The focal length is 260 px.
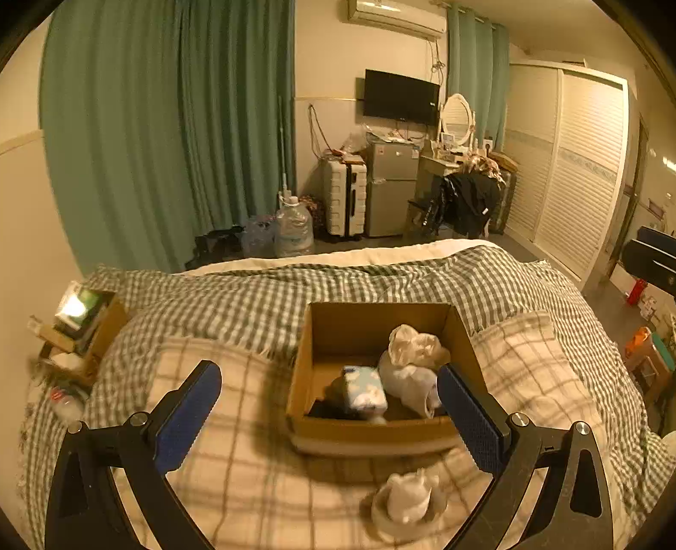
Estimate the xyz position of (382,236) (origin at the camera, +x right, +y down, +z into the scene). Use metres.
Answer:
(0.383, -0.330, 2.216)

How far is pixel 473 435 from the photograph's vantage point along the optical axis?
0.069 m

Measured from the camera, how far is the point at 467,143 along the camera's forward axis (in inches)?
86.13

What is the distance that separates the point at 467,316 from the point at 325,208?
1.819 meters

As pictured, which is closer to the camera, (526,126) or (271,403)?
(271,403)

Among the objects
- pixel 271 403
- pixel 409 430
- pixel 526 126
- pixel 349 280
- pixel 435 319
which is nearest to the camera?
pixel 409 430

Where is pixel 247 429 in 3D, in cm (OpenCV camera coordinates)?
(-10.7, 18.2, 26.0)

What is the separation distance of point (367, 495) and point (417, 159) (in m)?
2.168

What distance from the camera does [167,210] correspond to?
1435mm

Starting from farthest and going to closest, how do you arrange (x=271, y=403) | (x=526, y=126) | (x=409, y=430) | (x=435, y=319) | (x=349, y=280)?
(x=526, y=126) > (x=349, y=280) > (x=435, y=319) > (x=271, y=403) > (x=409, y=430)

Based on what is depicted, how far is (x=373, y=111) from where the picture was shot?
76.21 inches

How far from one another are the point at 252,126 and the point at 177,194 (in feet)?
2.713

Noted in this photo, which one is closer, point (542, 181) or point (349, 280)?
point (349, 280)

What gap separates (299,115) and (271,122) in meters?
0.236

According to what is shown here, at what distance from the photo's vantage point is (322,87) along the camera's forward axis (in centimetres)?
178.8

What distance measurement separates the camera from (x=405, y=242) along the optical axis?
1.844 m

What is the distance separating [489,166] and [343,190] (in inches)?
41.27

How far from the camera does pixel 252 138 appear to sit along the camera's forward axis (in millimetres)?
1907

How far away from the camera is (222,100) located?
1.665m

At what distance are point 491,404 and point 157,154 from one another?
183.3 cm

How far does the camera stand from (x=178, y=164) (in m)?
1.629

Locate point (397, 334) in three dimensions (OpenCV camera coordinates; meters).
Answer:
(0.084, 0.083, 0.361)

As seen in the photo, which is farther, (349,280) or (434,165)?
(434,165)
